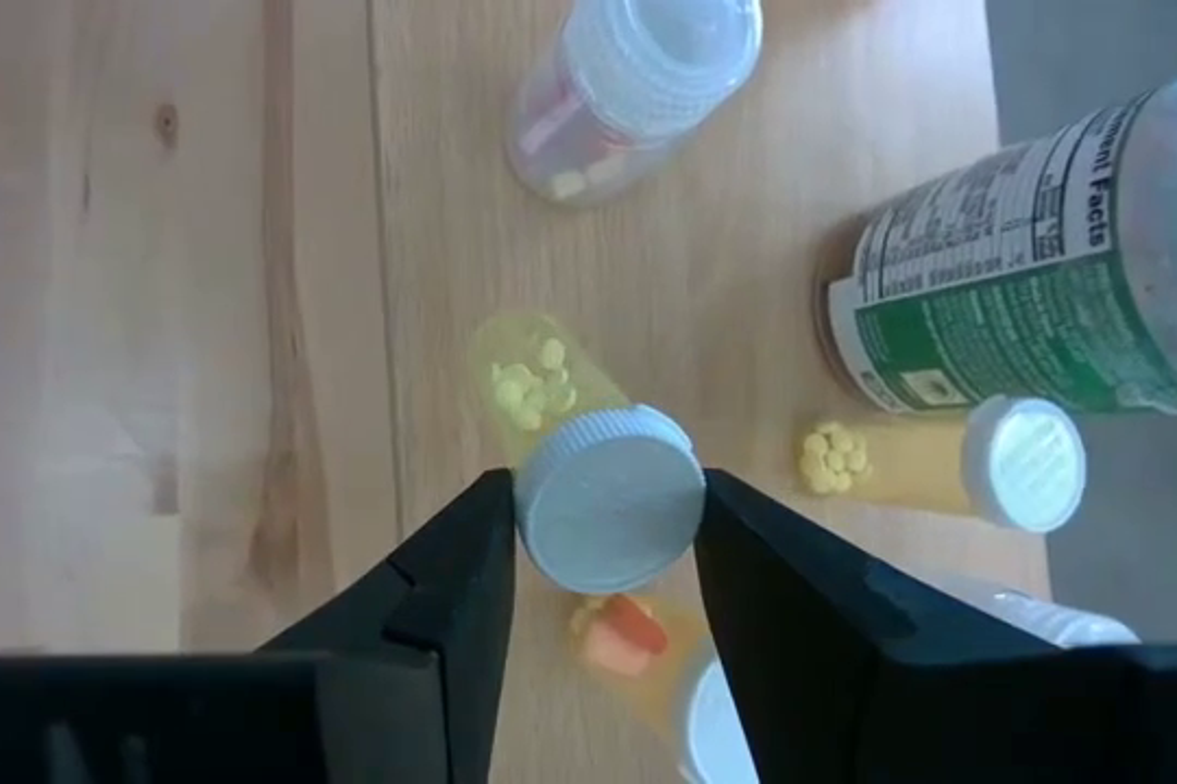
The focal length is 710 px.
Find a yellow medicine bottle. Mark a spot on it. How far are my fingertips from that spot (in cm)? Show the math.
Where the fingertips would meet: at (621, 505), depth ≈ 10.9 cm
Yellow medicine bottle: at (598, 454), depth ≈ 9.2 cm
Forward = object depth - fingertip depth = 9.2 - 10.9 = -1.7 cm
Right of the fingertips ≈ -0.5 cm
Down from the fingertips ≈ -1.0 cm
Straight-line distance = √(forward² + right² + down²) = √((-1.7)² + (-0.5)² + (-1.0)²) = 2.0 cm
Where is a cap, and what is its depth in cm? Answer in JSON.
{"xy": [700, 706], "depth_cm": 11.8}
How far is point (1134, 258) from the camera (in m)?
0.117
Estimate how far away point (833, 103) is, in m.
0.205
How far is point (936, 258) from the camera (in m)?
0.154
